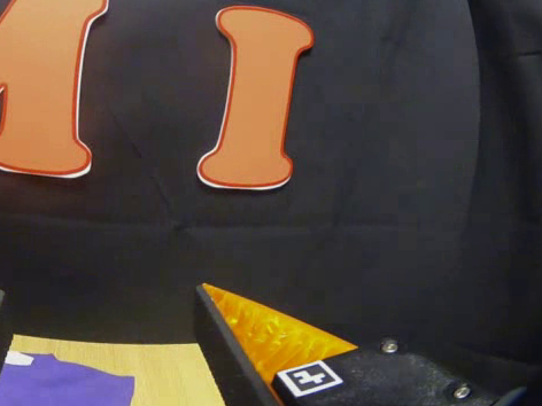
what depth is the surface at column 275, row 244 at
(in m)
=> About 0.49 metres
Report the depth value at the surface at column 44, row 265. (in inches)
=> About 15 inches
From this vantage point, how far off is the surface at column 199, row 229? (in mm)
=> About 431 millimetres
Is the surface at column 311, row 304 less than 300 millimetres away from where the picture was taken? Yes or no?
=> No
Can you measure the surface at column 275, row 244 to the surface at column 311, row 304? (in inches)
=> About 7 inches
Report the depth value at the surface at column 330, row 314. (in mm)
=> About 619 millimetres
